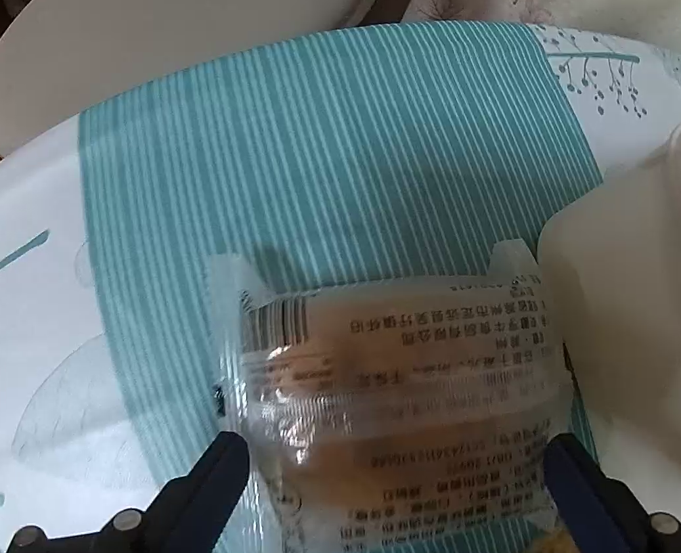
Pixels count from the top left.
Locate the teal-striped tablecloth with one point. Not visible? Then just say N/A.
329,147
